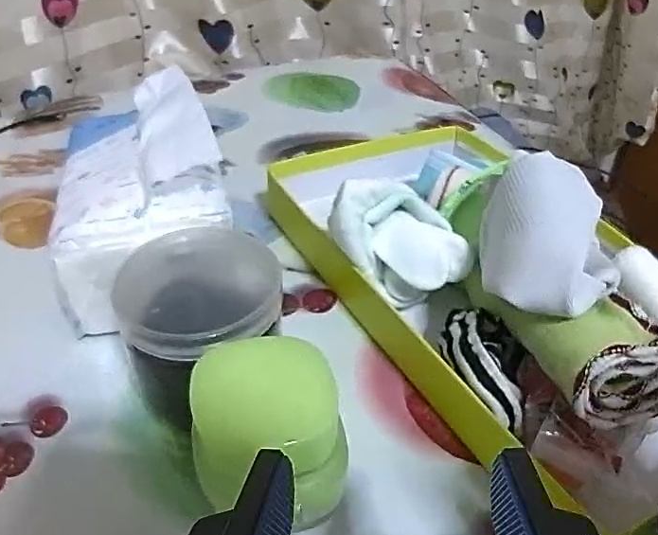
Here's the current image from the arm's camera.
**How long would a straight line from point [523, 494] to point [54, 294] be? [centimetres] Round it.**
Straight line: 29 cm.

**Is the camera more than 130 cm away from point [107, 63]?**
no

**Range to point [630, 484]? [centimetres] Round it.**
The depth is 19 cm.

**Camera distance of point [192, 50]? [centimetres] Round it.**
68 cm.

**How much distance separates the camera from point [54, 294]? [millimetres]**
I'd estimate 306 mm.

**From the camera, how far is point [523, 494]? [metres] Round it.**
It's about 0.09 m away.

